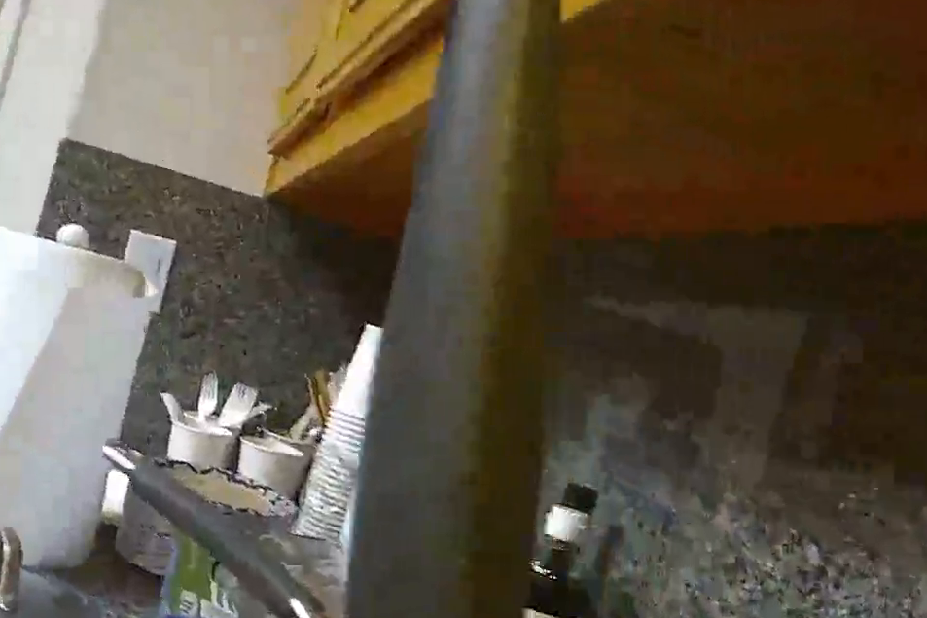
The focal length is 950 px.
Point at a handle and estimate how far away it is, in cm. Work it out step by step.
Pixel: (448, 487)
Opposite edges: (363, 467), (536, 485)
Apparent span = sqrt((536 - 363)^2 + (485 - 467)^2) = 174 px
Real span ≈ 1.7 cm
Depth = focal length * real span / apparent span = 950 * 1.7 / 174 = 9.3 cm
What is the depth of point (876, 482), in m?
0.555
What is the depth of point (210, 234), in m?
1.484
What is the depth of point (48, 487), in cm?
80.0
